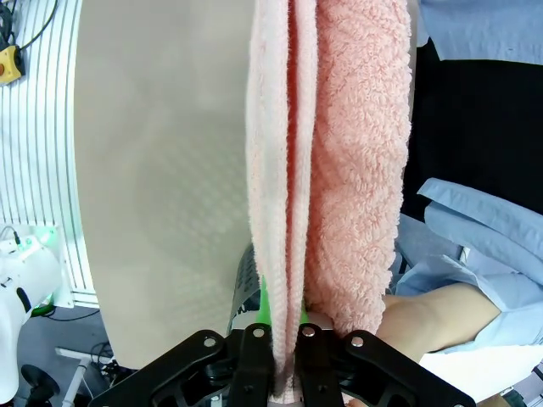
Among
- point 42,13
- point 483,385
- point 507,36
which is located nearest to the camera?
point 507,36

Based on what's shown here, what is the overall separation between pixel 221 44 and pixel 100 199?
0.329m

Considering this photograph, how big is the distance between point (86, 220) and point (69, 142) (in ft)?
0.729

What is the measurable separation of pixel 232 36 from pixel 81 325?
192.1cm

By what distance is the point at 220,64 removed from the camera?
438 millimetres

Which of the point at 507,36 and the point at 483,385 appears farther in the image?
the point at 483,385

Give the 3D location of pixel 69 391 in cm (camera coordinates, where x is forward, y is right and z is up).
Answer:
(129.0, -119.6, -107.2)

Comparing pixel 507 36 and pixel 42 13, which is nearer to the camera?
pixel 507 36

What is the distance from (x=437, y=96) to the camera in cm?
44.8

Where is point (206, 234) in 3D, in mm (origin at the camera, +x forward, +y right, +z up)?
(524, -116, -44)

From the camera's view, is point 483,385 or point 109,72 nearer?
point 109,72

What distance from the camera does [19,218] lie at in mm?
596

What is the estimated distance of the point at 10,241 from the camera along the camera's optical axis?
571 millimetres

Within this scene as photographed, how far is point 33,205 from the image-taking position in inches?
23.42

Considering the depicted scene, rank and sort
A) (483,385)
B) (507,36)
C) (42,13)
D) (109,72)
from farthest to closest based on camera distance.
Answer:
(483,385) > (42,13) > (109,72) > (507,36)

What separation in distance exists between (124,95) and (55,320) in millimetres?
1855

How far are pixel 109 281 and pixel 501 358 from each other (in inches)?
50.85

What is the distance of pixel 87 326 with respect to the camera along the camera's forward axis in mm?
1594

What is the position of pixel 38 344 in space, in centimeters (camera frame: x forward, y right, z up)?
(160.0, -170.2, -98.3)

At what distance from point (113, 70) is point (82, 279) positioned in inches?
20.89

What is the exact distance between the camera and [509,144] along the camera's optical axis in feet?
1.057

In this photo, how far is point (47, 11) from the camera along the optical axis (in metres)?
0.456

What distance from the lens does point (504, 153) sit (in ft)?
1.089
